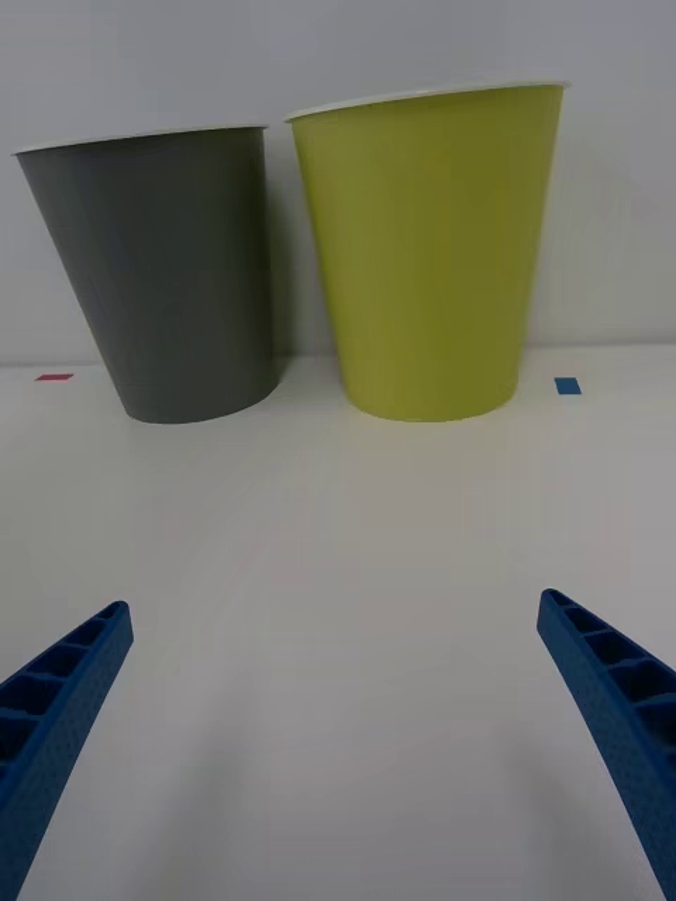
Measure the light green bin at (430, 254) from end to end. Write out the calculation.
Real size ≈ 23.2 cm
Opposite edges: (425, 95), (474, 415)
Size in pixels = √((474 - 425)² + (415 - 95)²) = 324 px
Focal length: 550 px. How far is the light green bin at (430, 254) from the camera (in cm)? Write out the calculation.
Distance from the camera = focal length × real size / size in pixels = 550 × 23.2 / 324 = 39.4 cm
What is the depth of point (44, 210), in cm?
41.1
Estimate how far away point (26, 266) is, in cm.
61.6
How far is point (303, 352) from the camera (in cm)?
63.1
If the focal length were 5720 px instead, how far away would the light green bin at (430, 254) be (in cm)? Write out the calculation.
Distance from the camera = focal length × real size / size in pixels = 5720 × 23.2 / 324 = 409.6 cm
